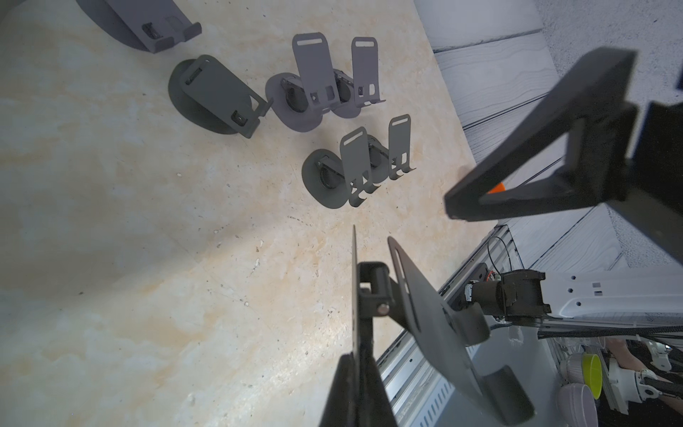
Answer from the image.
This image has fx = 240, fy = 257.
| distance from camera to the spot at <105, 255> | 19.9 centimeters |
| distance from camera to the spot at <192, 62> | 27.2 centimeters |
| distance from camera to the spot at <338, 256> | 33.4 centimeters |
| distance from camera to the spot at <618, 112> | 9.1 centimeters |
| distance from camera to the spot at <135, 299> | 20.4 centimeters |
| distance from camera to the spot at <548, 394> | 61.3 centimeters |
